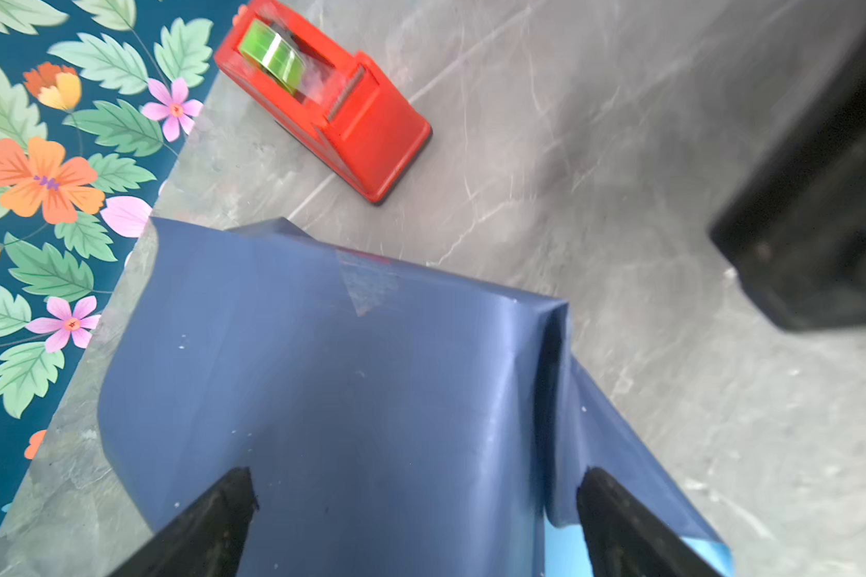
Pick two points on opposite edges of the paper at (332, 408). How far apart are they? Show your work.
True size ≈ 25.3 cm
Endpoints: (98, 408), (614, 408)
Apparent size = 614 - 98 = 516 px
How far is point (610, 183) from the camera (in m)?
0.178
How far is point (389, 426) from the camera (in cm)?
11.1
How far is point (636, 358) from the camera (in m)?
0.155
